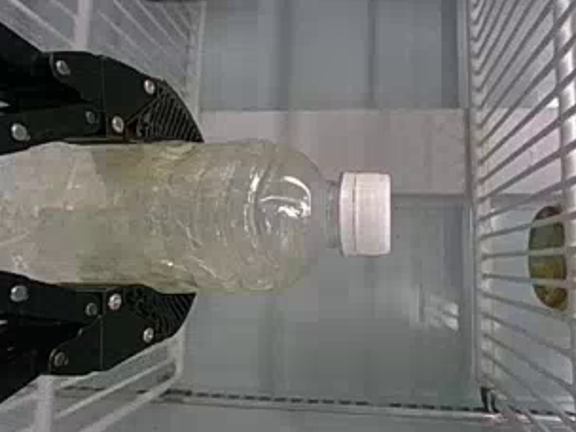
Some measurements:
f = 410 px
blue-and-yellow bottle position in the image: Not found.
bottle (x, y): (245, 218)
